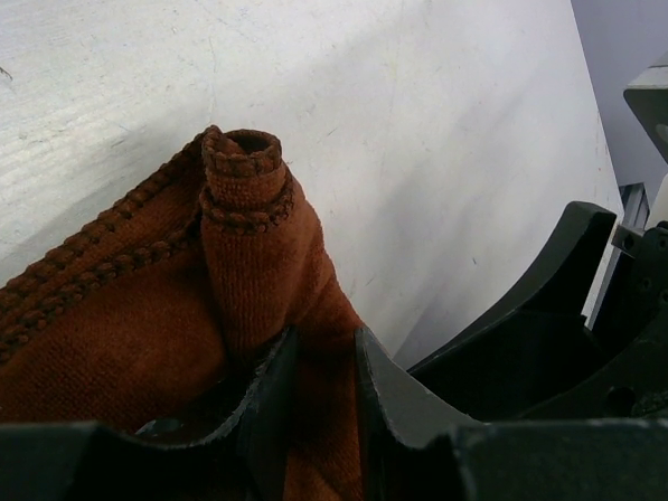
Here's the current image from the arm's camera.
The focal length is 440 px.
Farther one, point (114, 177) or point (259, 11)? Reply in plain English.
Point (259, 11).
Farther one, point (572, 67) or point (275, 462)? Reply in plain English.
Point (572, 67).
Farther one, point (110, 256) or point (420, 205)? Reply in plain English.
Point (420, 205).
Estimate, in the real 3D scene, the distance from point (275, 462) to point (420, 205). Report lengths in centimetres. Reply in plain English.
15.0 cm or so.
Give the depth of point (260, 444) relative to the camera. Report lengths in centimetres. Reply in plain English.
Maybe 8.3 cm.
